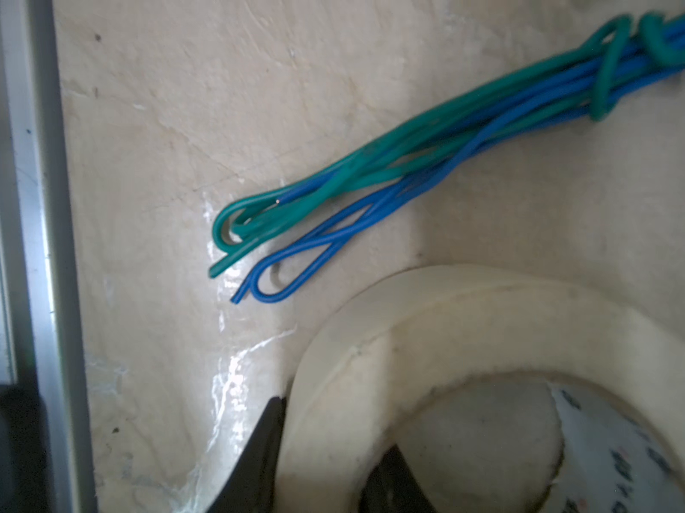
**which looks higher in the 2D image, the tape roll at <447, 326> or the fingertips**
the tape roll at <447, 326>

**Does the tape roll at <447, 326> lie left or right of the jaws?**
right

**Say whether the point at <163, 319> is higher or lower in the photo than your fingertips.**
higher

